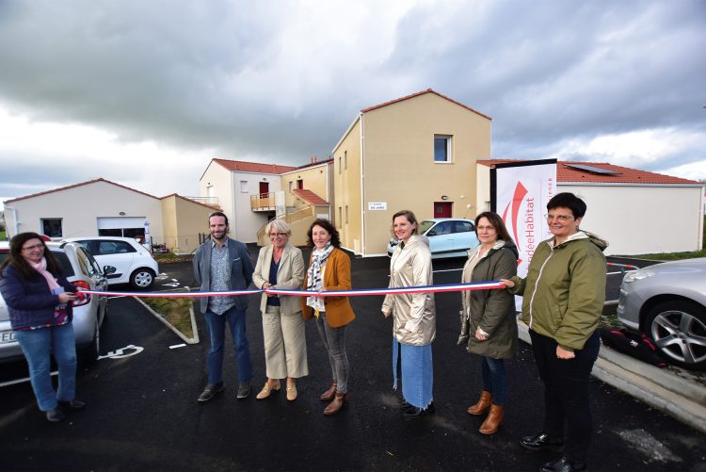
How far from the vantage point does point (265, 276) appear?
3.30 metres

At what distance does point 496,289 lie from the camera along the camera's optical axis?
258 centimetres

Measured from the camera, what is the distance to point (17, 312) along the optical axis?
112 inches

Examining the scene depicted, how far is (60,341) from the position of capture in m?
3.03

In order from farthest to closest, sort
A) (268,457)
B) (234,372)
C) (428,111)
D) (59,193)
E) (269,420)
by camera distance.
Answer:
1. (59,193)
2. (428,111)
3. (234,372)
4. (269,420)
5. (268,457)

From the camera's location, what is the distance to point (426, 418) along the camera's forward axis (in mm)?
2916

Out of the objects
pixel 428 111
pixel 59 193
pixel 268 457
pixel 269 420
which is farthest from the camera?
pixel 59 193

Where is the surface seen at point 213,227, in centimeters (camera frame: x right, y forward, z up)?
(-143, 325, 9)

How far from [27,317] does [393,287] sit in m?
3.30

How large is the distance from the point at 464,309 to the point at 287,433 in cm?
191

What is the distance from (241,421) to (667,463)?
335cm

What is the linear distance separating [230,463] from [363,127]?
1421cm

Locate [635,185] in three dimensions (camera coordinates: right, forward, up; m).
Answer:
(12.13, 13.62, 2.18)

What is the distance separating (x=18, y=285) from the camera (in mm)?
2787

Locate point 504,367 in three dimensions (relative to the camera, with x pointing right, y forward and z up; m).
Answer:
(1.26, 2.64, -1.10)

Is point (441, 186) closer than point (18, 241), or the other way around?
point (18, 241)

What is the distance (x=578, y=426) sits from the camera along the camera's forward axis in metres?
2.14

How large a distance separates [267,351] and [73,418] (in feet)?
6.19

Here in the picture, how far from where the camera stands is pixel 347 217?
18.7 meters

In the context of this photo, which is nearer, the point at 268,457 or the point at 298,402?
the point at 268,457

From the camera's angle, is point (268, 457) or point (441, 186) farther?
point (441, 186)

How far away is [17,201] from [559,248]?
96.6 feet

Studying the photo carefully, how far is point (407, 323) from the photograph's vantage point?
9.07ft
